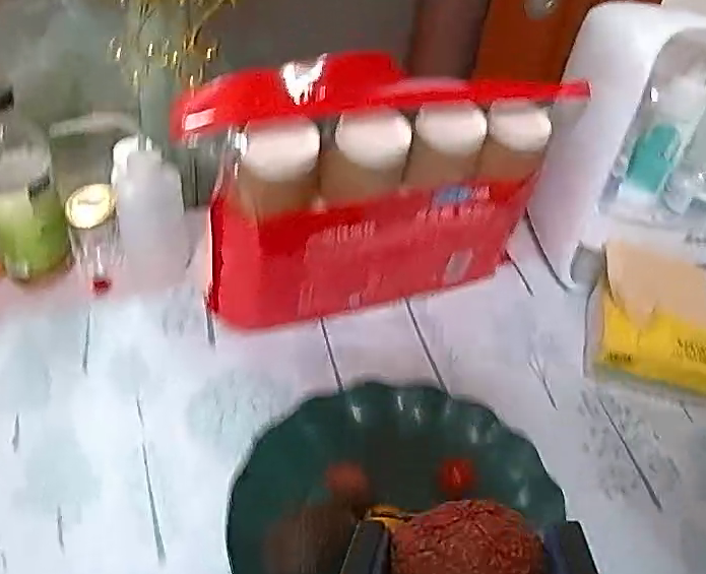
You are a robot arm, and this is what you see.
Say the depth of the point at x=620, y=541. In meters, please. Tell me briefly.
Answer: In camera coordinates, the point at x=620, y=541 has a depth of 0.420 m.
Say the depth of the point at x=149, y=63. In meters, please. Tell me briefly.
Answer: In camera coordinates, the point at x=149, y=63 has a depth of 0.578 m.
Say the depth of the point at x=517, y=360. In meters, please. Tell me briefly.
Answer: In camera coordinates, the point at x=517, y=360 has a depth of 0.547 m.
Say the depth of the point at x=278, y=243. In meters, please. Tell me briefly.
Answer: In camera coordinates, the point at x=278, y=243 has a depth of 0.454 m.
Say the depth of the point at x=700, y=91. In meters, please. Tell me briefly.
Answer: In camera coordinates, the point at x=700, y=91 has a depth of 0.543 m.
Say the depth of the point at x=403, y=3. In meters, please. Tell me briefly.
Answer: In camera coordinates, the point at x=403, y=3 has a depth of 0.602 m.
